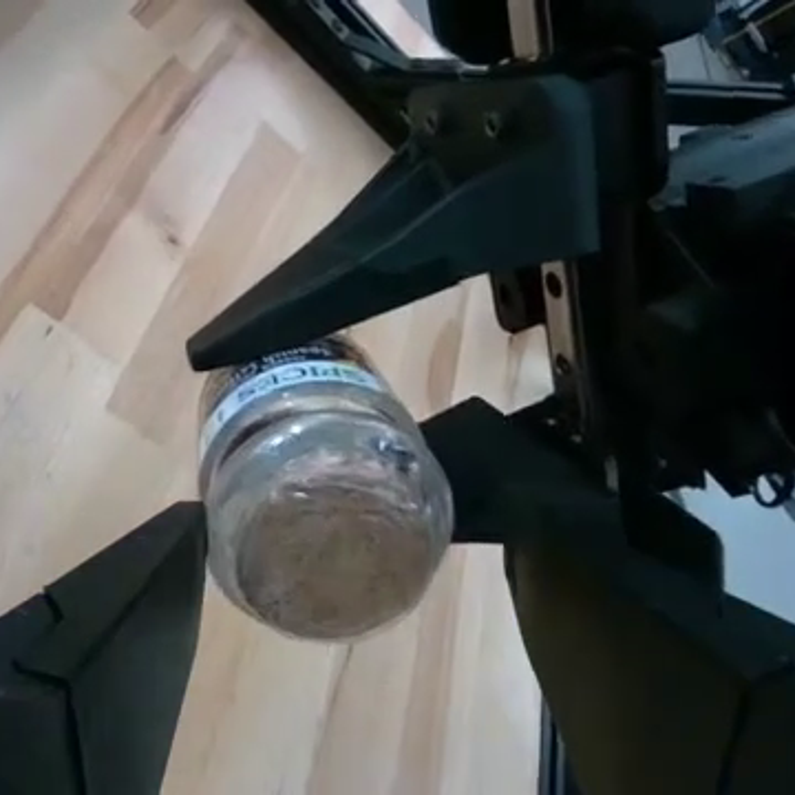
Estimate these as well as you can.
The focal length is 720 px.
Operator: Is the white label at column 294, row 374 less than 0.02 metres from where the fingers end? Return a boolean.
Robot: false
